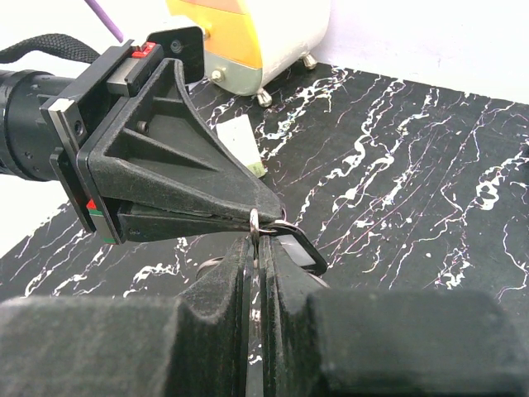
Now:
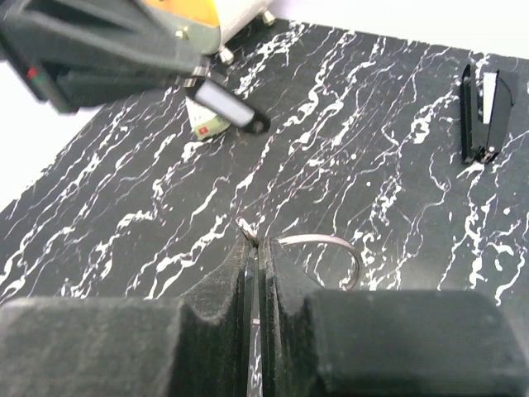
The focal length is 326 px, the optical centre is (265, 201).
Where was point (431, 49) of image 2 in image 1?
[492, 103]
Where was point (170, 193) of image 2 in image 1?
[196, 245]
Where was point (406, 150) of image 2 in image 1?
[472, 217]
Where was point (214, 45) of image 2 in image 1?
[253, 87]
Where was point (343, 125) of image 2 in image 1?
[395, 182]
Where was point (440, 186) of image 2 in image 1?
[519, 266]
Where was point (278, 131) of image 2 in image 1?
[319, 183]
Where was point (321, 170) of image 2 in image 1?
[370, 234]
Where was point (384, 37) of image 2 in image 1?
[437, 88]
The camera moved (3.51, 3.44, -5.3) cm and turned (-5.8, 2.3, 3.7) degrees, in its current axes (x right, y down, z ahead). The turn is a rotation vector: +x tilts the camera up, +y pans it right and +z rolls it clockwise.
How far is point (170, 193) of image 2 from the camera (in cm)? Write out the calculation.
Same point in image 1: (196, 245)
Lens distortion: small
With the camera's turn undone = (196, 245) rotated by (5.8, -2.3, -3.7) degrees = (185, 217)
Shift in y = 217 - 193 = 24 px
Pixels from centre = 217 - 201 = 16 px
Depth = (focal length * move down - pixels from centre * move ahead) / shift = (326 * 3.44 - 16 * (-5.3)) / 24 = (1121.44 - (-84.8)) / 24 = 1206.24 / 24 = 50.3 cm
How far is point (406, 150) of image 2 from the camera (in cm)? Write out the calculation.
Same point in image 1: (472, 217)
Lens distortion: small
With the camera's turn undone = (472, 217) rotated by (5.8, -2.3, -3.7) degrees = (454, 171)
Shift in x = 454 - 406 = 48 px
Pixels from centre = 454 - 265 = 189 px
Depth = (focal length * move right - pixels from centre * move ahead) / shift = (326 * 3.51 - 189 * (-5.3)) / 48 = (1144.26 - (-1001.7)) / 48 = 2145.96 / 48 = 44.7 cm
